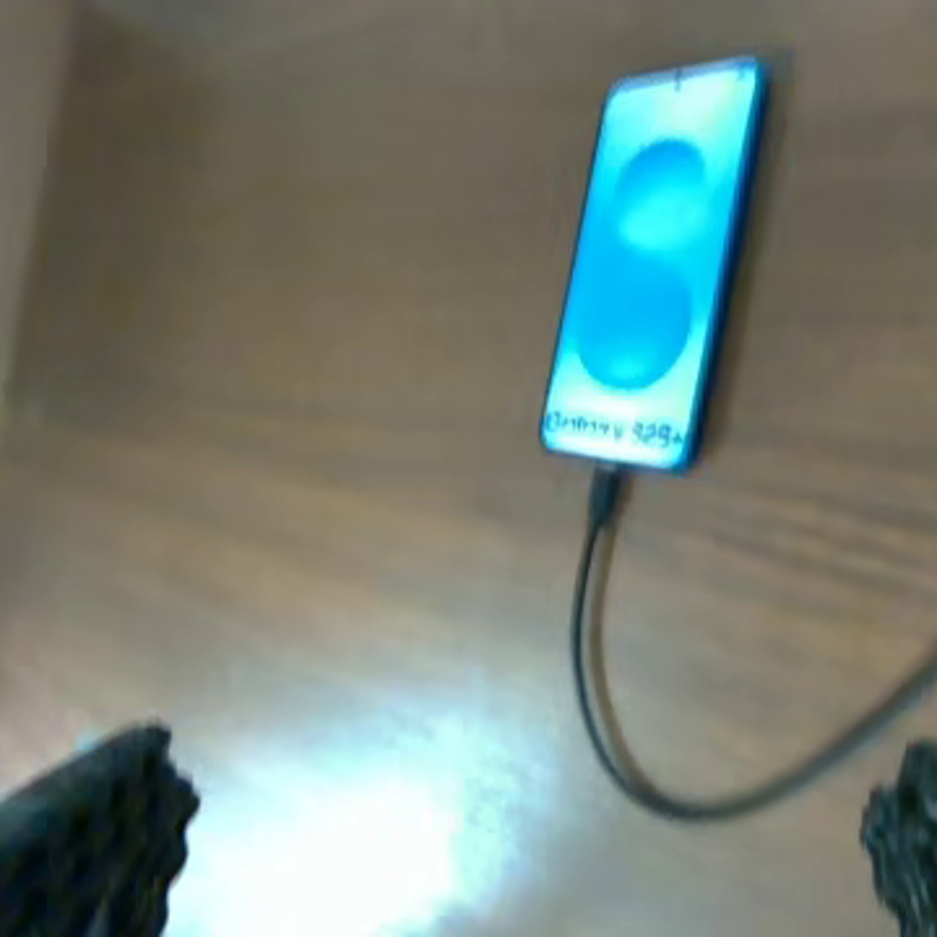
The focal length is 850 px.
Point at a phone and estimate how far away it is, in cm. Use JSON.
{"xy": [654, 264], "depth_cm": 33.5}
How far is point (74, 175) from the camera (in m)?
0.767
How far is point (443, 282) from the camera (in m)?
0.429
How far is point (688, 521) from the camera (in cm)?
32.2
